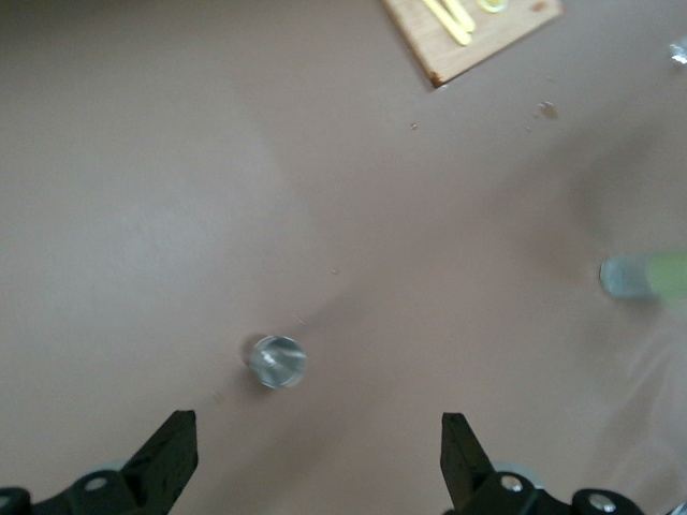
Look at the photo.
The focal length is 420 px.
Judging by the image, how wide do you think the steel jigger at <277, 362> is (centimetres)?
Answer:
About 6.8 cm.
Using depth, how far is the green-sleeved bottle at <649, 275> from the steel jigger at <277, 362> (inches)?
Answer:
I'd say 23.2 in.
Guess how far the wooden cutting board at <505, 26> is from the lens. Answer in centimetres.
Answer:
It's roughly 67.5 cm from the lens.
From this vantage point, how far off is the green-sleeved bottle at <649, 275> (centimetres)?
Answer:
That's 65.1 cm.
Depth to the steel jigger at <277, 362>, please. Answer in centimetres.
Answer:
Around 50.6 cm.
